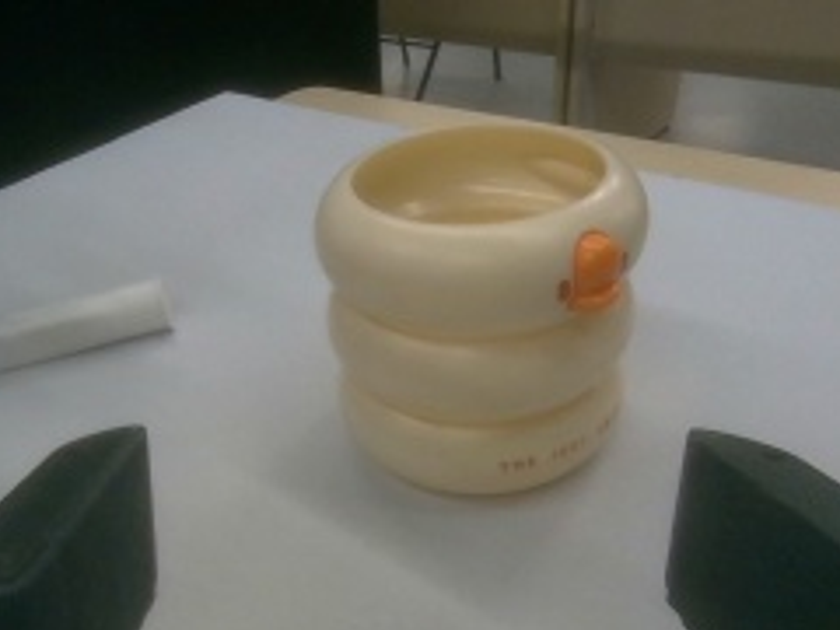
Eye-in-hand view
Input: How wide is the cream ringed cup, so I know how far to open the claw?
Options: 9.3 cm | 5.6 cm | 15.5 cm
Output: 9.3 cm
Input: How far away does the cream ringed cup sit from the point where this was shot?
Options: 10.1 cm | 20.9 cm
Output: 20.9 cm
